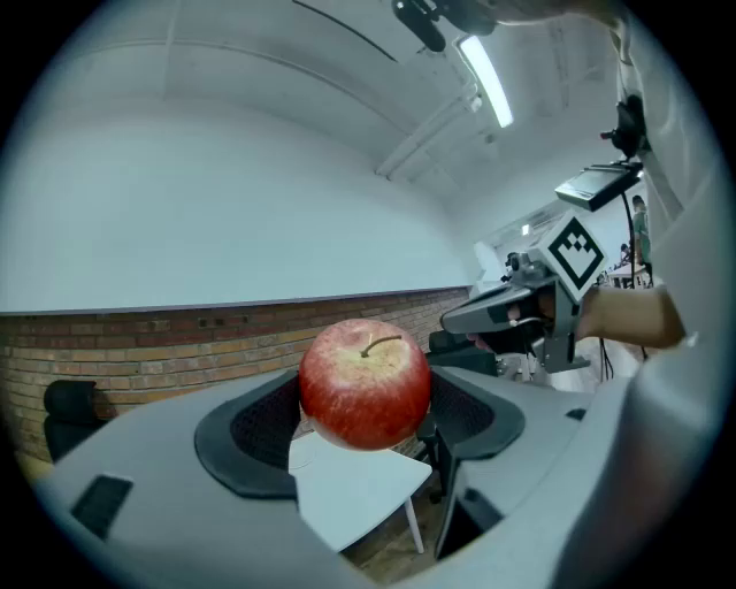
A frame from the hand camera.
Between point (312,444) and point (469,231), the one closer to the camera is point (312,444).
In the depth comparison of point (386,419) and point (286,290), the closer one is point (386,419).
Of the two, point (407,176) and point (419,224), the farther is point (407,176).
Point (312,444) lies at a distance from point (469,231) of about three hundred fifty-nine centimetres.
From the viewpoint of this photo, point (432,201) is two hundred eighty-one centimetres away.
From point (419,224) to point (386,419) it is two hundred eighteen centimetres.
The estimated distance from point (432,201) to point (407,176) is seventy-four centimetres.
